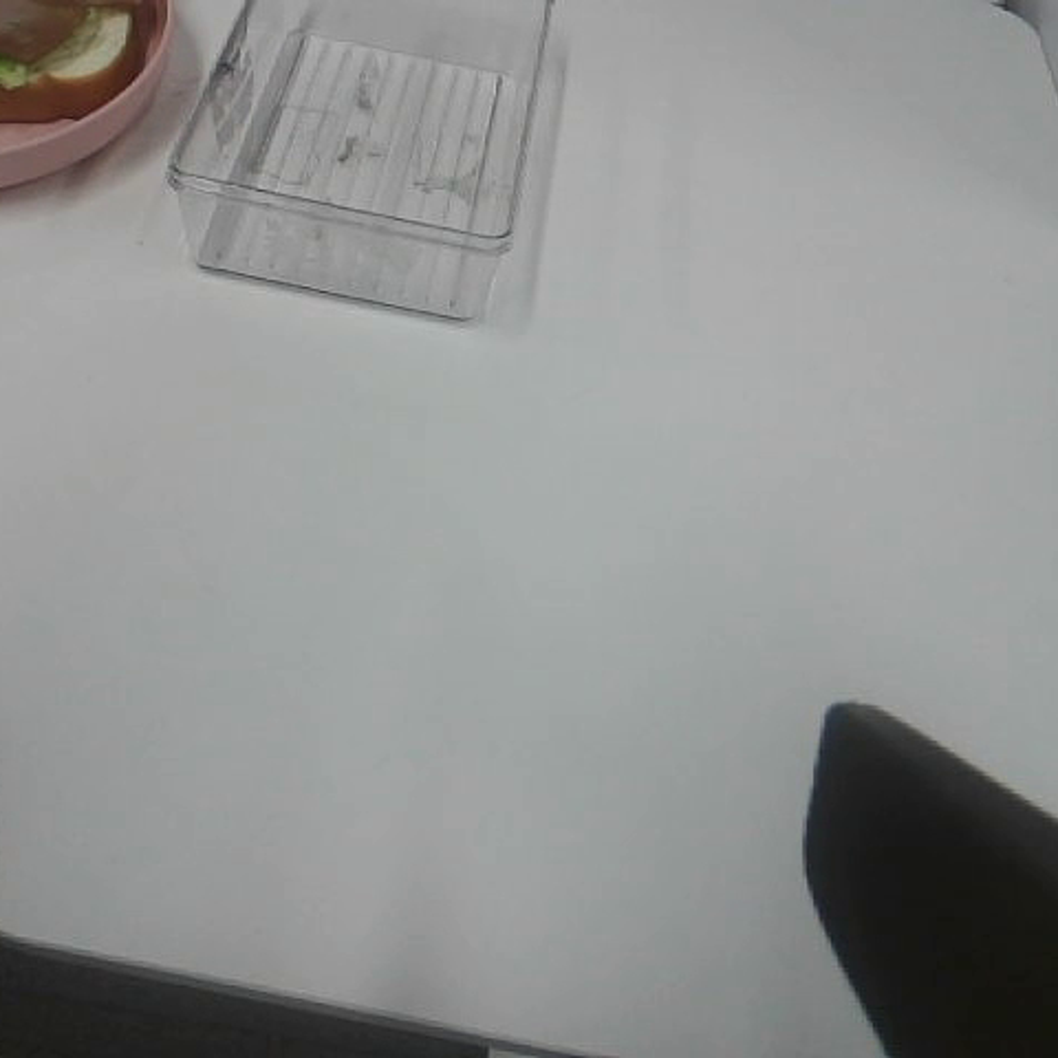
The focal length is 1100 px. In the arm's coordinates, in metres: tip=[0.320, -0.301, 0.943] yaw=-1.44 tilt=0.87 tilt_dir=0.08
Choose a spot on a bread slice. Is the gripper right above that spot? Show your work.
Bread slice: pixel (82, 82)
Going straight down, the gripper lands at: (343, 972)
Gap right in the picture ≈ -0.119 m
Gap up in the picture ≈ 0.347 m
Picture right, in the arm's axes = (cos(yaw), sin(yaw)) = (cos(-1.44), sin(-1.44)) = (0.130, -0.991)
Picture up, in the arm's axes = (-sin(yaw), cos(yaw)) = (0.991, 0.130)
Move = gap right × picture right + gap up × picture up = -0.119 × (0.130, -0.991) + 0.347 × (0.991, 0.130) = (0.328, 0.163) m
Goal = tip + move = (0.320, -0.301) + (0.328, 0.163) = (0.648, -0.138) m
Distance to move = √(0.328² + 0.163²) = 0.366 m
Lined up (within 0.02 m)? 0.366 ≥ 0.02, so no
